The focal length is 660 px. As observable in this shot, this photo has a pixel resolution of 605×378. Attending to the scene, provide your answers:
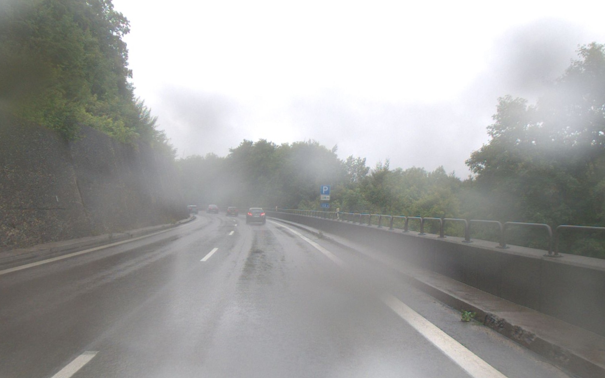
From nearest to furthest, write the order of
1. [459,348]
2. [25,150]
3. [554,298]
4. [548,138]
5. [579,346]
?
[579,346], [459,348], [554,298], [25,150], [548,138]

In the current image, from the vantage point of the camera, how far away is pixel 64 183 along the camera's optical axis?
25.8m

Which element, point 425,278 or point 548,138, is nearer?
point 425,278

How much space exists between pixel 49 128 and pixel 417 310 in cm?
2150

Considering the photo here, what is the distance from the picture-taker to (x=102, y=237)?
2791cm

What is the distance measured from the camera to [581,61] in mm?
32795

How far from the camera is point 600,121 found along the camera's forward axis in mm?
29262

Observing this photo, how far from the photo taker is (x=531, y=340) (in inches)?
290

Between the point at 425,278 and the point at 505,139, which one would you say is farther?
the point at 505,139

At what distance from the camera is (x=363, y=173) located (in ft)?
255

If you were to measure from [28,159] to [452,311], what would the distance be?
17.1 m

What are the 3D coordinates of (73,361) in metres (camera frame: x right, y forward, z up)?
(-2.27, 6.54, -1.64)

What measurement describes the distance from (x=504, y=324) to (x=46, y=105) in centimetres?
2412

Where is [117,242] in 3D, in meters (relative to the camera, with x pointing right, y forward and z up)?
(-7.32, 26.14, -2.03)

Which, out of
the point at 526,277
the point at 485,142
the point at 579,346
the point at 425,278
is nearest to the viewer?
the point at 579,346

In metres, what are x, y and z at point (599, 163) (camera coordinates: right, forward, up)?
(12.98, 29.24, 1.06)

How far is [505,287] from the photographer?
10030 mm

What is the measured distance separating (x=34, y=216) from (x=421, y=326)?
1627 cm

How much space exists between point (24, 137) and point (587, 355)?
67.5 feet

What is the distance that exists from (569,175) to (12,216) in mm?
22798

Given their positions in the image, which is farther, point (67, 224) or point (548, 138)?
point (548, 138)

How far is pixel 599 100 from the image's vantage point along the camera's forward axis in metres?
29.7

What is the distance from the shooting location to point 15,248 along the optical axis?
19.0m
